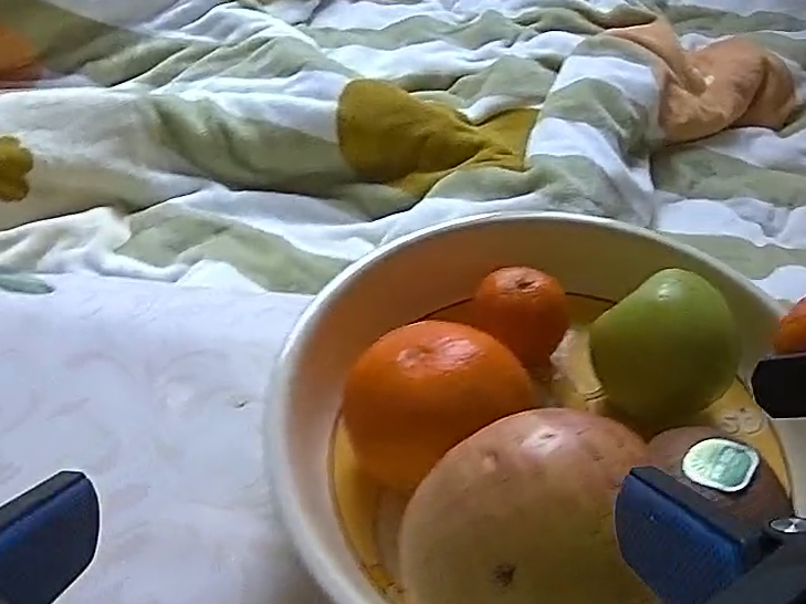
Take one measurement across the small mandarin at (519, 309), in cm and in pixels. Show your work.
Physical span ≈ 3.4 cm
Edge pixels: (479, 284), (562, 337)
Span in the image = sqrt((562 - 479)^2 + (337 - 284)^2) = 98 px
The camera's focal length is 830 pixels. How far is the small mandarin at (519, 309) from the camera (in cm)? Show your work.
Depth = focal length * physical span / span in the image = 830 * 3.4 / 98 = 28.8 cm
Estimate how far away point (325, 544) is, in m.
0.210
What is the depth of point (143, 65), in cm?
77.7
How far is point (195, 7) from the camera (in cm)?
81.3
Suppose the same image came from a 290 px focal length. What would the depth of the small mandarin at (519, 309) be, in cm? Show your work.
Depth = focal length * physical span / span in the image = 290 * 3.4 / 98 = 10.1 cm
